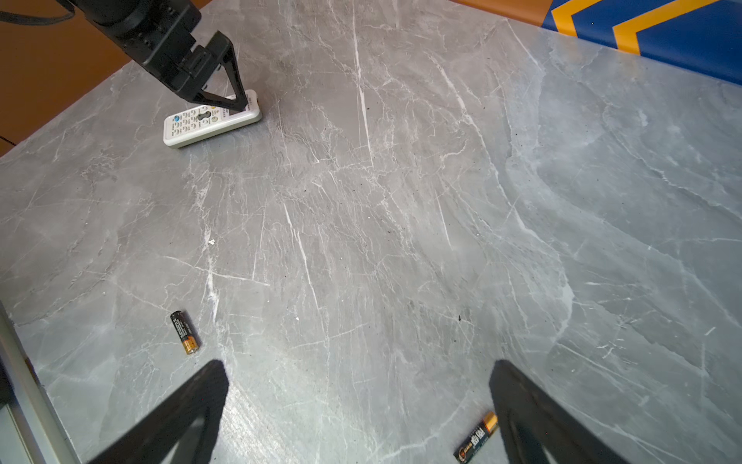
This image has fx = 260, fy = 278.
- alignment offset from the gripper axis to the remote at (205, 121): Left: 20.4 centimetres; up: 4.6 centimetres
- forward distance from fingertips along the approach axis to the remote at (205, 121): 30.8 centimetres
